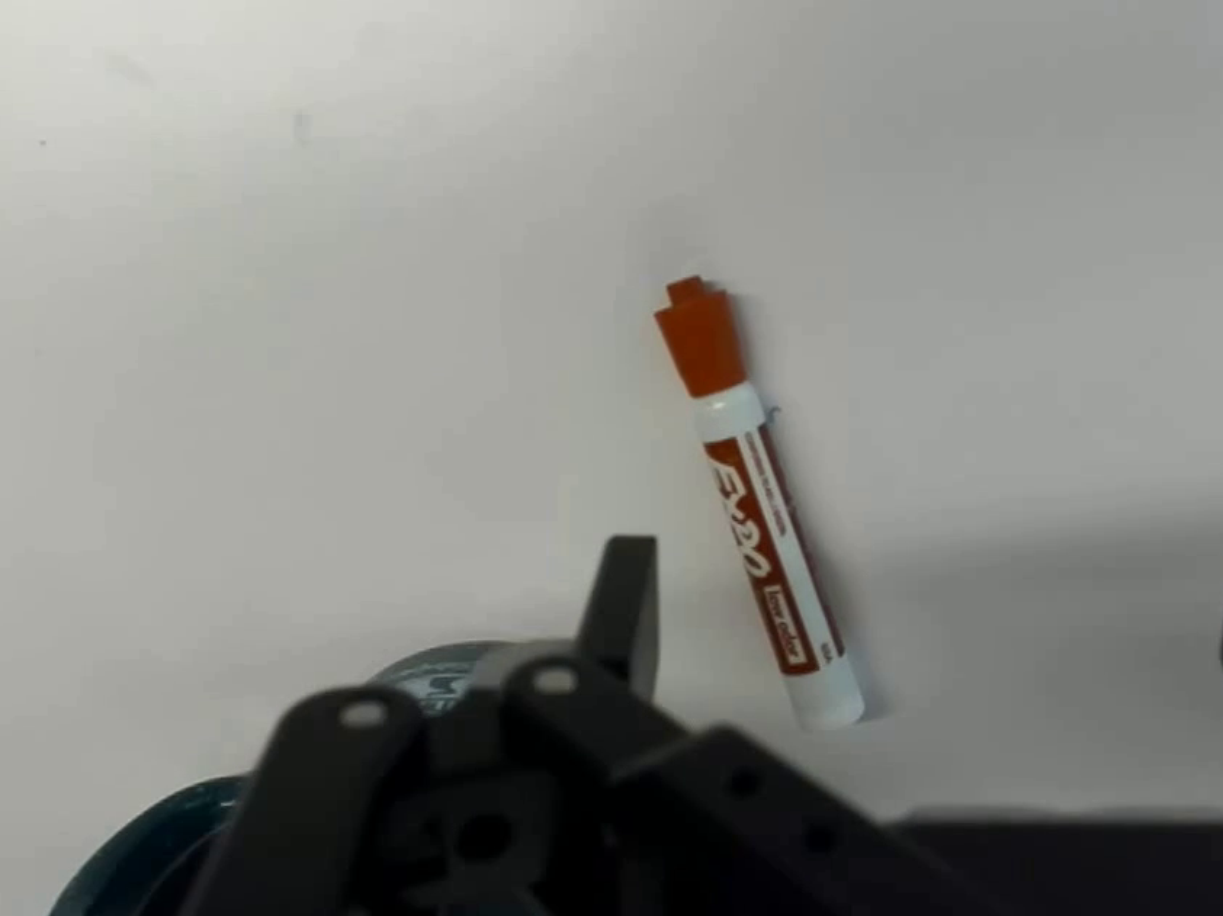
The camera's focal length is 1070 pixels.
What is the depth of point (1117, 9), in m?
0.254
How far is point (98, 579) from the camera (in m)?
0.287
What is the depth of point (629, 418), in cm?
27.7
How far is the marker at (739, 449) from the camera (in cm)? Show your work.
Physical size ≈ 12.1 cm
Endpoints: (683, 281), (833, 727)
Size in the image = sqrt((833 - 683)^2 + (727 - 281)^2) = 471 px
Depth = focal length * physical size / size in the image = 1070 * 12.1 / 471 = 27.5 cm
